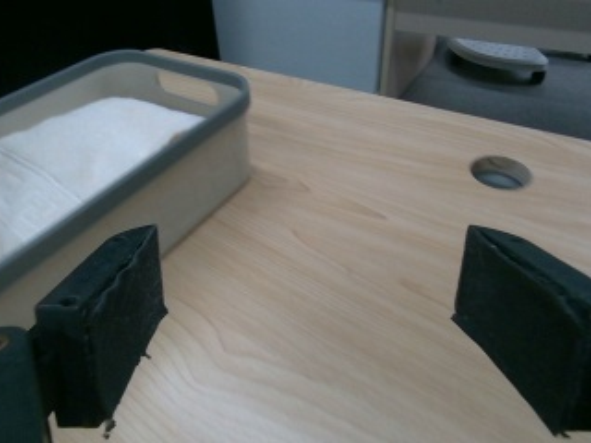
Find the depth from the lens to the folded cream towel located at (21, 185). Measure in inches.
11.1 inches

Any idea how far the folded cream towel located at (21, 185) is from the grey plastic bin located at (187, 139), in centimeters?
13.1 centimeters

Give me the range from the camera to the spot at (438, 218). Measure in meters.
0.322 meters

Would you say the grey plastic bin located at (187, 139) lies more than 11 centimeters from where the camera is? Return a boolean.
true

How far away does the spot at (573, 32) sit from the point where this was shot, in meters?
1.105 meters

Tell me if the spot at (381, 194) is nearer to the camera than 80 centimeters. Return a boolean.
true

